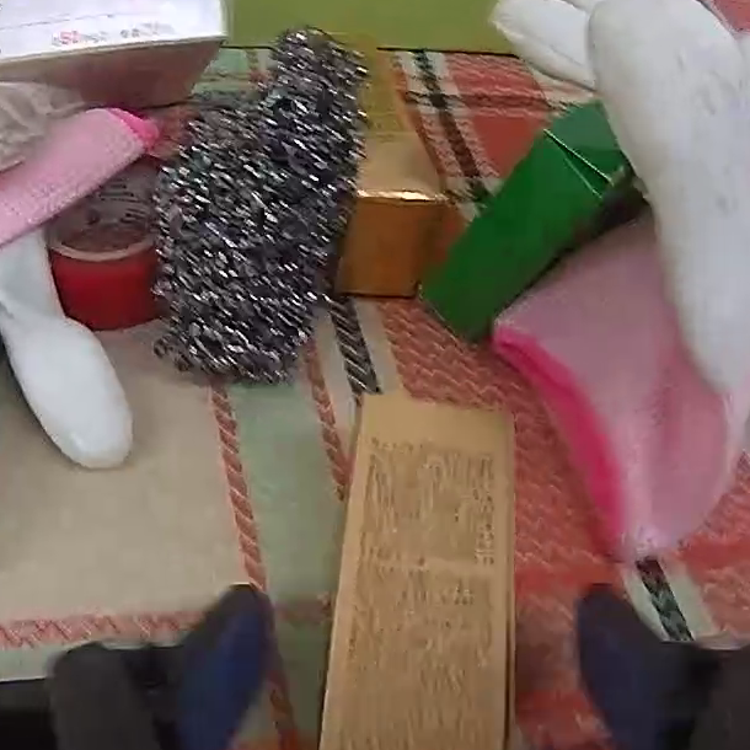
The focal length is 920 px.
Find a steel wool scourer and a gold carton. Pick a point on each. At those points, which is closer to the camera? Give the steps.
Steel wool scourer: at (258, 212), depth ≈ 18.6 cm
Gold carton: at (421, 606), depth ≈ 14.2 cm
Comparison: 14.2 < 18.6
Answer: gold carton
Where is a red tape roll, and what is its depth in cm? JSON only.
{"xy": [103, 273], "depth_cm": 20.2}
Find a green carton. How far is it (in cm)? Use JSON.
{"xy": [534, 226], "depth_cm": 20.2}
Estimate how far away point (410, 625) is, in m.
0.140
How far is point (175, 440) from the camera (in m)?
0.194
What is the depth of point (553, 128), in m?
0.190
